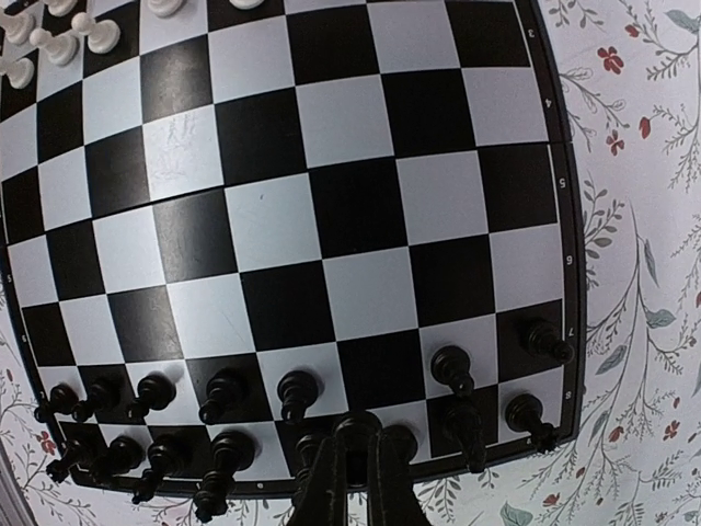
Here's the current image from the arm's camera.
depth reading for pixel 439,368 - 135 mm
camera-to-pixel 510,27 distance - 124 mm
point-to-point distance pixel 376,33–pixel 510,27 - 57 mm
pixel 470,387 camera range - 132 mm
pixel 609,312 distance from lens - 158 mm
